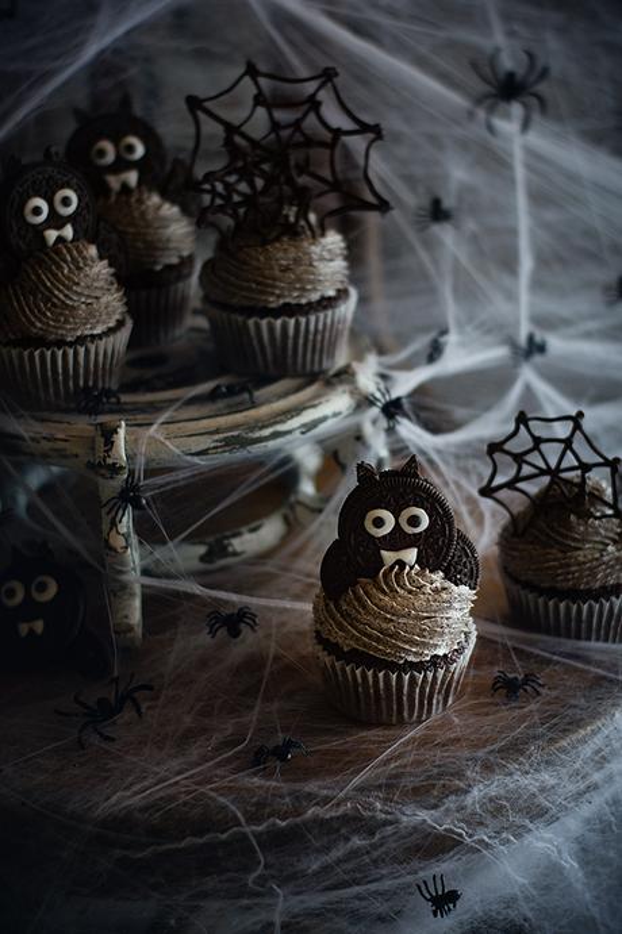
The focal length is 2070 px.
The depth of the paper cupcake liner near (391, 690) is 0.78 m.
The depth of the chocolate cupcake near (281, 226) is 0.86 m.
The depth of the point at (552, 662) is 0.83 m.
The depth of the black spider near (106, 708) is 0.80 m.
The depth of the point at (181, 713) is 0.81 m.
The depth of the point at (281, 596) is 0.88 m.
